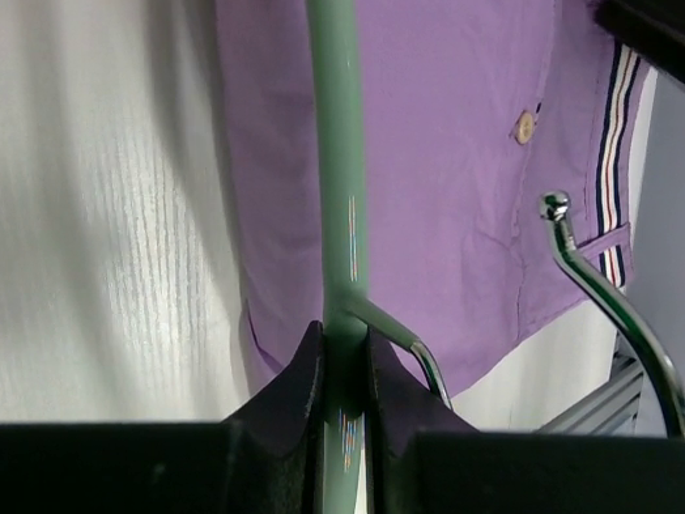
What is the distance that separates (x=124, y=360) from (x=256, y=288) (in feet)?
0.188

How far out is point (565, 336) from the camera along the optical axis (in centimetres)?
45.9

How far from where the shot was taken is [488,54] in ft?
0.720

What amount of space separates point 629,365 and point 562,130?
0.451 metres

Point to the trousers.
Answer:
[458, 115]

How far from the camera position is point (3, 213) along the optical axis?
164 mm

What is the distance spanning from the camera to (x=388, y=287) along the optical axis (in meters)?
0.216

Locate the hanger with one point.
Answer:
[334, 154]

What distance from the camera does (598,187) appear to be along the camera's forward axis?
1.067 ft

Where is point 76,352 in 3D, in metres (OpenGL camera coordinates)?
(-0.095, -0.034, -0.184)

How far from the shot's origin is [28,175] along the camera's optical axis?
0.167 m

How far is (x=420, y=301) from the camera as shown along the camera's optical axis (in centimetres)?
23.6

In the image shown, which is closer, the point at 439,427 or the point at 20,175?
the point at 439,427

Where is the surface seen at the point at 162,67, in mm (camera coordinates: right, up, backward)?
(-65, 68, -188)

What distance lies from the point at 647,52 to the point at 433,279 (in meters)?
0.173

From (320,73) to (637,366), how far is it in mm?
643

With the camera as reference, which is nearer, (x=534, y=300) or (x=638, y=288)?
(x=534, y=300)

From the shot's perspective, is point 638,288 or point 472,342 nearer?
point 472,342

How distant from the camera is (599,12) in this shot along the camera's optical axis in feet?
0.896
